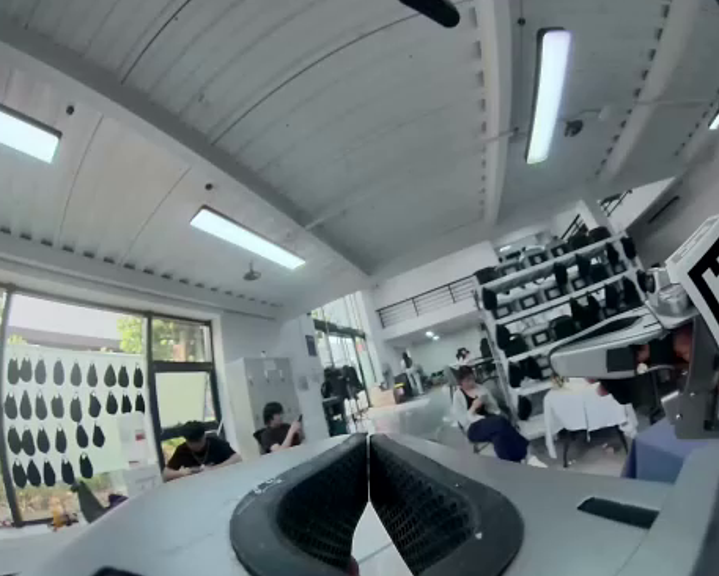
Checking: how far is the surface at column 401, row 310 from the surface at column 249, row 329? I need it in metres. Tell me briefly.

~4.0 meters

Please report how much more distance separates the camera from the surface at column 401, row 310 than from the surface at column 494, row 118. I need it in metres. Tell me briefly.

It's 4.8 meters farther away.

How far off is the surface at column 460, row 202 from the surface at column 162, row 298? I need it in metres. Tell me briefly.

Straight line: 3.8 meters.

Compute the depth of the surface at column 192, row 210 in camera coordinates. I need it in metres. Tell me briefly.

Close to 1.8 meters.

What depth would a depth sensor at the camera report for the surface at column 460, row 202? I need it in metres. Tell me briefly.

That's 2.7 meters.

